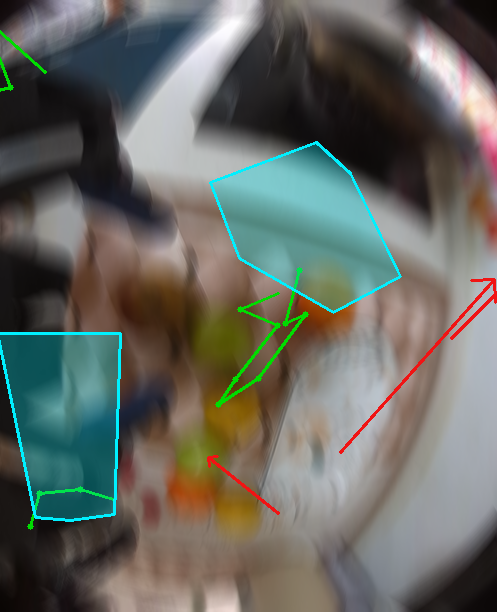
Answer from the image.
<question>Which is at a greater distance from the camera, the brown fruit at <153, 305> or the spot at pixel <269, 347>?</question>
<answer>the spot at pixel <269, 347></answer>
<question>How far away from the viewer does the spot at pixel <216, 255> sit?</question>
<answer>about 9.3 inches</answer>
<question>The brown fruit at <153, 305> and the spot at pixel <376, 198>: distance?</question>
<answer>about 12.4 inches</answer>
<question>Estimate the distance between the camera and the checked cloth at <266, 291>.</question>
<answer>about 9.6 inches</answer>
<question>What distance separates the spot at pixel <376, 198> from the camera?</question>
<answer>about 10.4 inches</answer>
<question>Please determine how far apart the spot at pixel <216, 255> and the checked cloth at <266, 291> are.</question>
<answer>about 2.5 inches</answer>
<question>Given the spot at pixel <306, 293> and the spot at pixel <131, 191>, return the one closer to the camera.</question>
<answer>the spot at pixel <131, 191></answer>
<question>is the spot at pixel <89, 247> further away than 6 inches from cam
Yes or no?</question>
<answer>yes</answer>
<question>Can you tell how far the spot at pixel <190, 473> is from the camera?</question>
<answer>about 7.5 inches</answer>
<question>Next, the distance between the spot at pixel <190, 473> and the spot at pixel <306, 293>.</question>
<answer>about 8.3 inches</answer>
